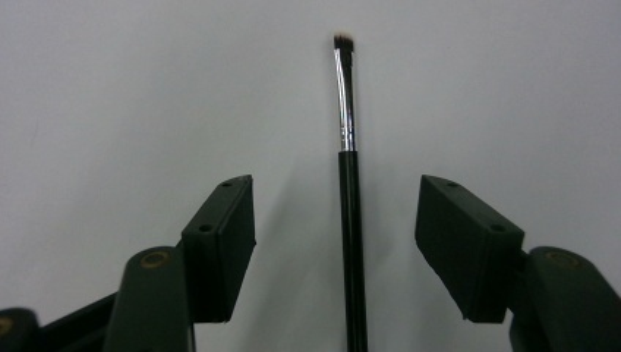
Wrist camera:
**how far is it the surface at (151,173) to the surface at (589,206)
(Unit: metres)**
0.175

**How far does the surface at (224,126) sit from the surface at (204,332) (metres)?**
0.084

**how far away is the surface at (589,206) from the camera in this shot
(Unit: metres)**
0.121

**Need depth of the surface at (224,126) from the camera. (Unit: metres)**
0.134

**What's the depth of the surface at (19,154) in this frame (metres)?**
0.139

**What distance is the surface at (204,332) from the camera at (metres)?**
0.126

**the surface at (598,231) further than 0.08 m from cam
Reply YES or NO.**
YES

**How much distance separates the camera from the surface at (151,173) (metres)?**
0.134

